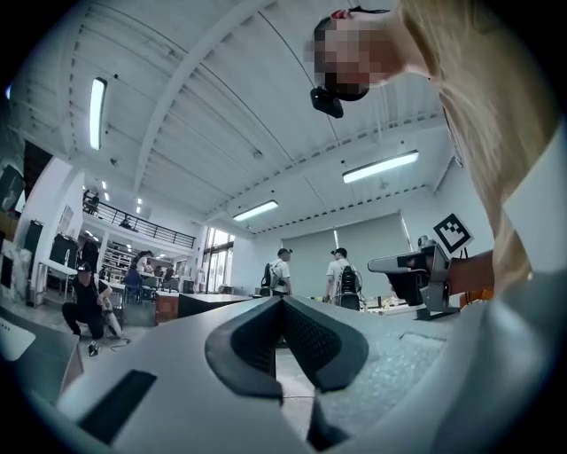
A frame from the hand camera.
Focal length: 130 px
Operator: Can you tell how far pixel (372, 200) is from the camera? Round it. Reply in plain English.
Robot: Its depth is about 288 cm.
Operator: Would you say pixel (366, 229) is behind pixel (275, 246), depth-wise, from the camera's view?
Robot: no
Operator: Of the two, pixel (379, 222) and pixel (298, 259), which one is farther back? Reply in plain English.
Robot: Pixel (298, 259) lies farther out.
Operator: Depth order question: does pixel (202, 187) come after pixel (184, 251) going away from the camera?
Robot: no
